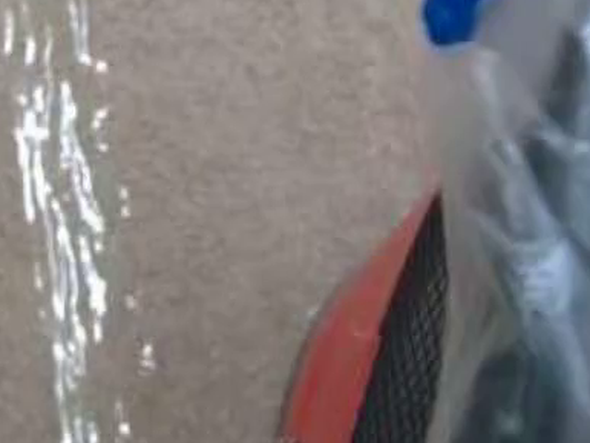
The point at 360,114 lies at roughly 347 millimetres from the camera.
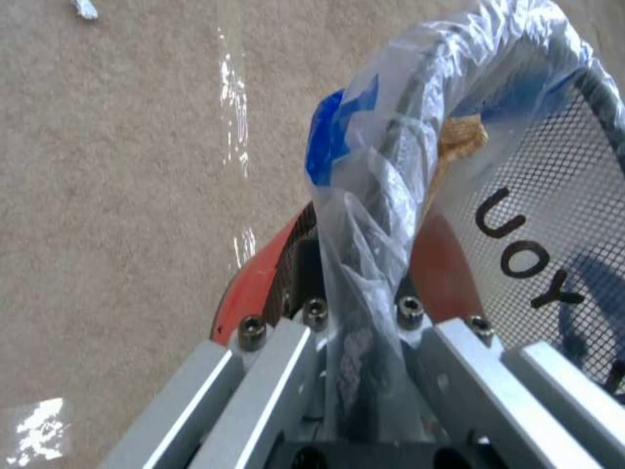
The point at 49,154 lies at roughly 360 millimetres from the camera.
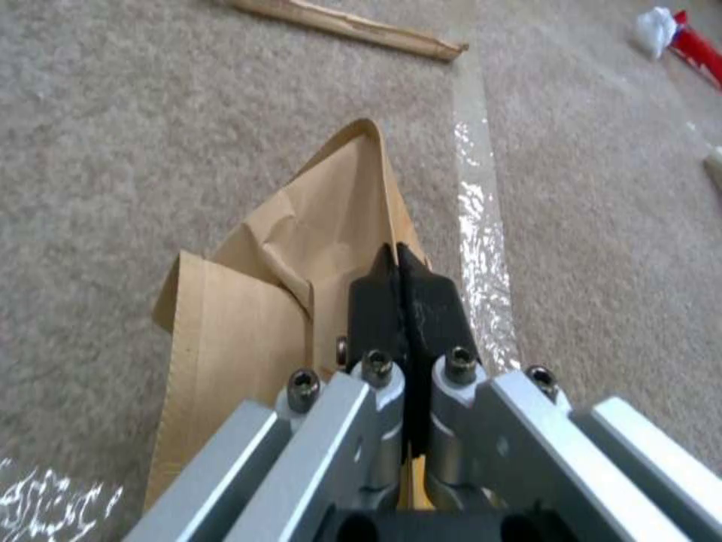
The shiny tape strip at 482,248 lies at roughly 273 millimetres from the camera.
